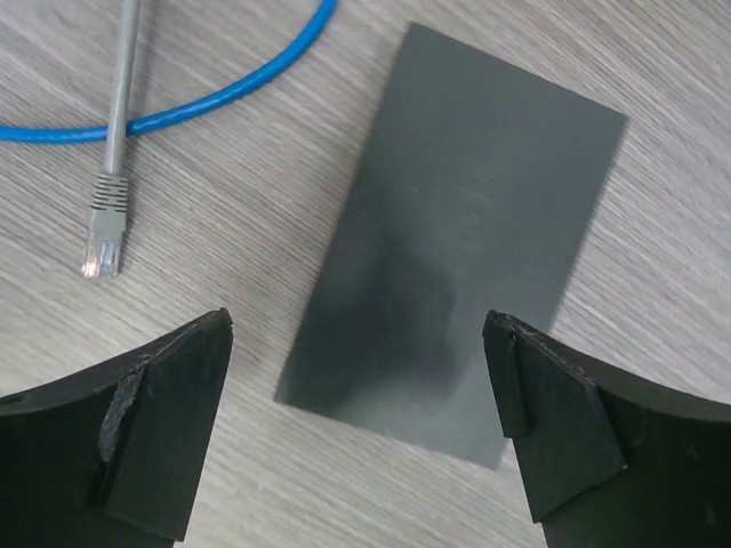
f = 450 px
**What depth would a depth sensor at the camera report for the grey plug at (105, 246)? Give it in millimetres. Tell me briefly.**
Looks like 180 millimetres.

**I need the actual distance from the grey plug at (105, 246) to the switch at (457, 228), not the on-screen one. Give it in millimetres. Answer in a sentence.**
I'd say 142 millimetres.

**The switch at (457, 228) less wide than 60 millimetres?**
no

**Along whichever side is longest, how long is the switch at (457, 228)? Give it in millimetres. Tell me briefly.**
close to 156 millimetres

